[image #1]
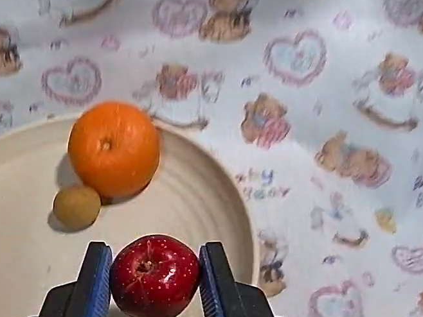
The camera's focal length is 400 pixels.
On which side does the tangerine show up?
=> left
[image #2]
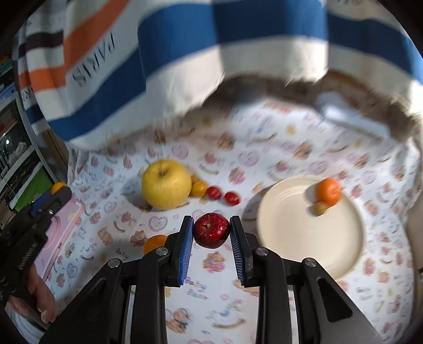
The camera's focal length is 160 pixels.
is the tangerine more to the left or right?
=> right
